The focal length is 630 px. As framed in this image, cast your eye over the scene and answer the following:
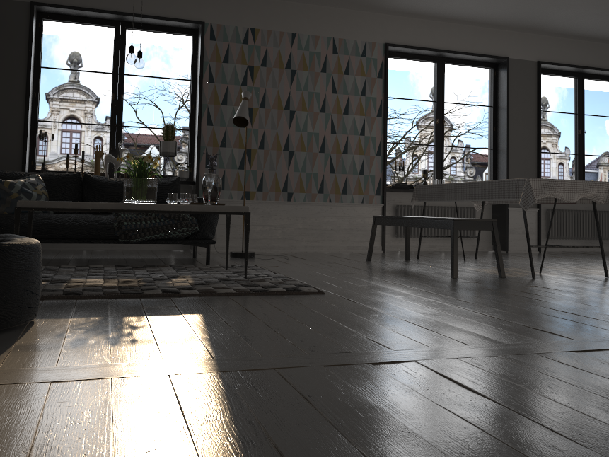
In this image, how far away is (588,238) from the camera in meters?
8.98

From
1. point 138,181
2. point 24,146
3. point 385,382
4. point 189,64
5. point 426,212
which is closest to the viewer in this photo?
point 385,382

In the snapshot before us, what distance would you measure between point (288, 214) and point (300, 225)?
0.20 m

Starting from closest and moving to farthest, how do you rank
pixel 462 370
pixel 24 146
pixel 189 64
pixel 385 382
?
pixel 385 382 < pixel 462 370 < pixel 24 146 < pixel 189 64

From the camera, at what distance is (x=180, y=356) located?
2.08 metres

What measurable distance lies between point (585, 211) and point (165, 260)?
6203 mm

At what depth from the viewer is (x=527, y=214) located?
8.42m

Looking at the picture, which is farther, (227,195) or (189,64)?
(189,64)

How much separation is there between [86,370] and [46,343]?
45cm

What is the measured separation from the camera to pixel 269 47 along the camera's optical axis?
7.27 m

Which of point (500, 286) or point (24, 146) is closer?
point (500, 286)

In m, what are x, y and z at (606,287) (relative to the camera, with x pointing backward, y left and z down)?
(-4.40, -2.11, 0.41)

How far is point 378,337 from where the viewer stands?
2.47 meters

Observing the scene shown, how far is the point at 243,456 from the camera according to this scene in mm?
1272

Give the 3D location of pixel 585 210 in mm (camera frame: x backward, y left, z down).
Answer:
(-8970, -4046, -261)

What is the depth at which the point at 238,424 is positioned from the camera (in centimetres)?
145

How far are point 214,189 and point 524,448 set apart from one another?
142 inches

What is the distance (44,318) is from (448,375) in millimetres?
1736

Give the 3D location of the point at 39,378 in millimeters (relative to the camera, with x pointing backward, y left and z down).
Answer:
(-1791, 735, 412)

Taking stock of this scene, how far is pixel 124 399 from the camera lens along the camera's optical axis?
5.31ft

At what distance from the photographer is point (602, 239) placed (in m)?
9.06

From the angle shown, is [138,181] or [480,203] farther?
[480,203]

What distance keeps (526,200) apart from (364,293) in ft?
5.97
